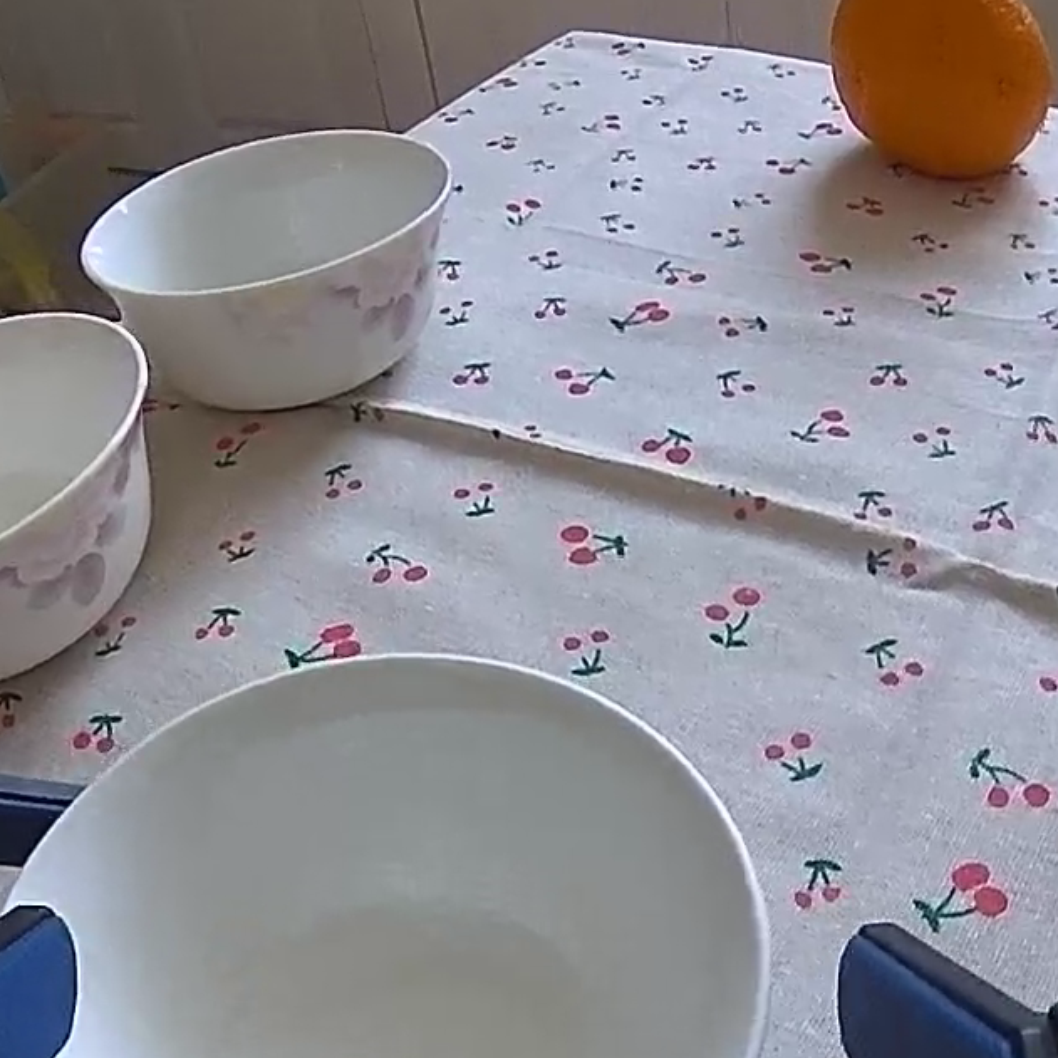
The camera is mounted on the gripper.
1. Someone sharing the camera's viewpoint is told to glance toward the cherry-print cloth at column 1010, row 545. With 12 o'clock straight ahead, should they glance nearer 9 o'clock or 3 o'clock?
3 o'clock
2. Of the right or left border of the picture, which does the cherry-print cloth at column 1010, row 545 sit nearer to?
right
